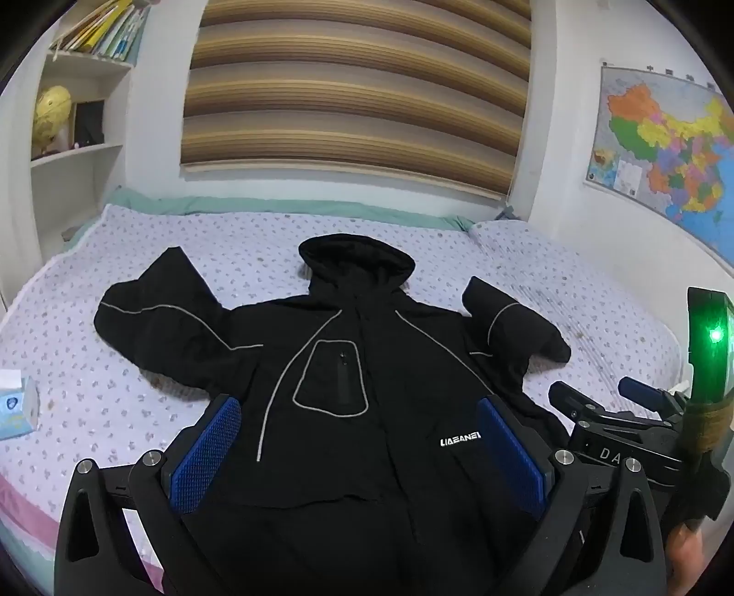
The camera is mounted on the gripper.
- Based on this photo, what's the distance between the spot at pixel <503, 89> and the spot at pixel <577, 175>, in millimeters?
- Around 503 millimeters.
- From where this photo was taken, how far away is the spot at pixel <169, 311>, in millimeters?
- 326 millimeters from the camera.
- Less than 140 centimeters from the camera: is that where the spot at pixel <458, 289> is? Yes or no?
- Yes
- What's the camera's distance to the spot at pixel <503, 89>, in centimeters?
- I'd say 83.6 centimeters.
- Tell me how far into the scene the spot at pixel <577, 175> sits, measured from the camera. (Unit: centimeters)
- It's roughly 88.7 centimeters from the lens.
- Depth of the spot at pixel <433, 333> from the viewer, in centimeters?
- The camera is 58.1 centimeters from the spot at pixel <433, 333>.
